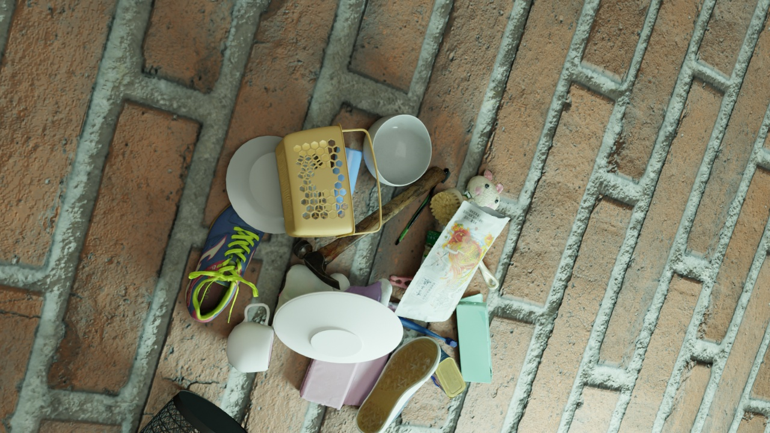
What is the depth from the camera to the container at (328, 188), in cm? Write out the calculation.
Edges: (328, 126), (328, 237)
True size parallel to the image plane ≈ 18.8 cm
Apparent size = 237 − 126 = 111 px
Focal length ≈ 550 px
Distance = focal length × true size / apparent size = 550 × 18.8 / 111 = 93.2 cm
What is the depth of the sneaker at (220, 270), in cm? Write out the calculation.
Edges: (248, 224), (202, 322)
True size parallel to the image plane ≈ 18.6 cm
Apparent size = √((248 − 202)² + (322 − 224)²) = 108 px
Distance = focal length × true size / apparent size = 550 × 18.6 / 108 = 94.7 cm
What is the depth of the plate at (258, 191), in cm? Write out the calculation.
Edges: (261, 136), (264, 233)
True size parallel to the image plane ≈ 16.8 cm
Apparent size = √((264 − 261)² + (233 − 136)²) = 97 px
Distance = focal length × true size / apparent size = 550 × 16.8 / 97 = 95.3 cm
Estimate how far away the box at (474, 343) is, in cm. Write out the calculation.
Edges: (470, 295), (478, 382)
True size parallel to the image plane ≈ 19.3 cm
Apparent size = √((478 − 470)² + (382 − 295)²) = 87 px
Distance = focal length × true size / apparent size = 550 × 19.3 / 87 = 122.0 cm
